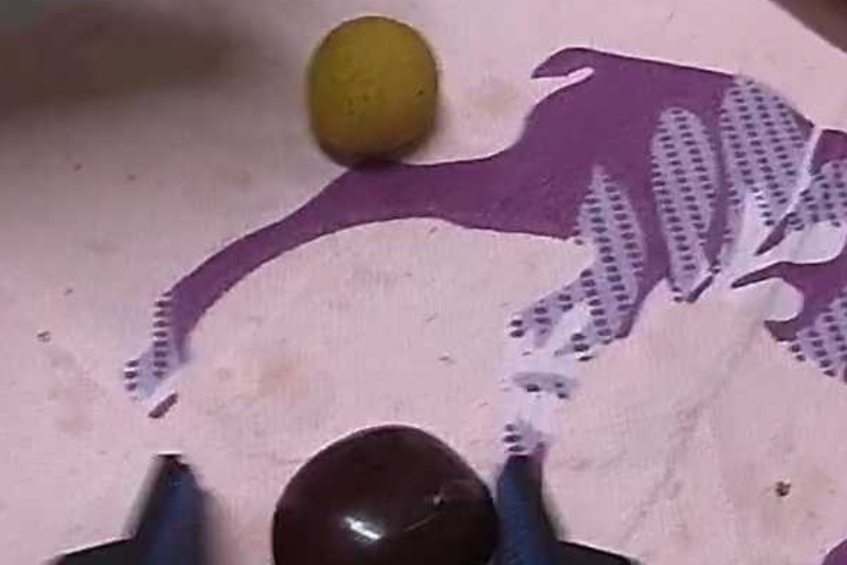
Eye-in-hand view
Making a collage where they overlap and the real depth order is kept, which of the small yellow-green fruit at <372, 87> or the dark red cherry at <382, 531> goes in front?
The dark red cherry
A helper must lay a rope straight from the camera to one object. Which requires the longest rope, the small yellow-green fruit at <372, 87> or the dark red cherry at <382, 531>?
The small yellow-green fruit
